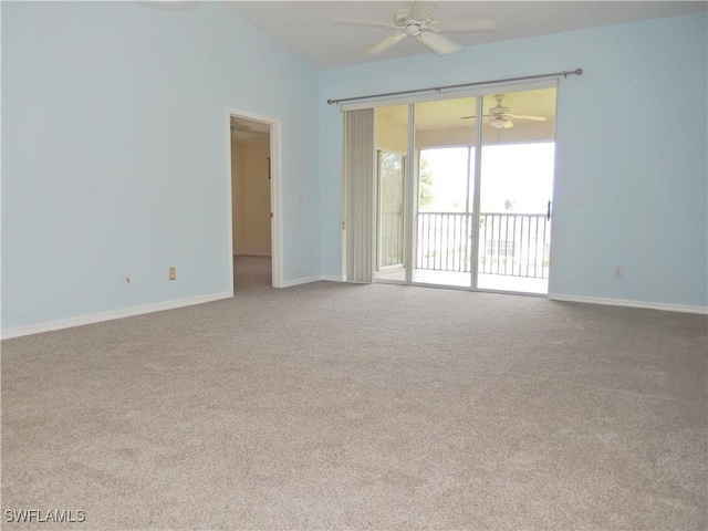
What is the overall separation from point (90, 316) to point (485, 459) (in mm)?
3434

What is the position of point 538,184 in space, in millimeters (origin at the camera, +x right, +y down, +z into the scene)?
(2108, -930, 5531)

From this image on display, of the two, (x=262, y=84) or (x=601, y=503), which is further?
(x=262, y=84)

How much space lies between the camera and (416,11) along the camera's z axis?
3.46 meters

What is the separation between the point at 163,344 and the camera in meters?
3.36

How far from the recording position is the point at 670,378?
2697mm

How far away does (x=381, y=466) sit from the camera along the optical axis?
176cm

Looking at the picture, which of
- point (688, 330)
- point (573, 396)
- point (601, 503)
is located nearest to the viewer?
point (601, 503)

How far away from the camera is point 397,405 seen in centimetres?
231

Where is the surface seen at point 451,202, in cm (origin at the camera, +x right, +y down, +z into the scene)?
(125, -80, 618)

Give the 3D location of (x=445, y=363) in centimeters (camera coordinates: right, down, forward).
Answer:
(56, 60, 295)

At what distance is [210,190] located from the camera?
4965 mm

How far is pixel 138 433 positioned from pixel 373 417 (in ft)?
3.25

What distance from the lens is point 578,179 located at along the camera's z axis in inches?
195

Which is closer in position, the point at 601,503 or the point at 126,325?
the point at 601,503

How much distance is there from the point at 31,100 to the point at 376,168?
154 inches

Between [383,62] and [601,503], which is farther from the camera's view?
[383,62]

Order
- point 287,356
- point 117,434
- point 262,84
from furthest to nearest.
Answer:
point 262,84
point 287,356
point 117,434

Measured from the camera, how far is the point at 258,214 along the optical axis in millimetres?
10359

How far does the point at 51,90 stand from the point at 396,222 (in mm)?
4059

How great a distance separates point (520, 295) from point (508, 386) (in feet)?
9.89

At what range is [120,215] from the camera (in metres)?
4.13

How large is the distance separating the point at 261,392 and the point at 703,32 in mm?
4867
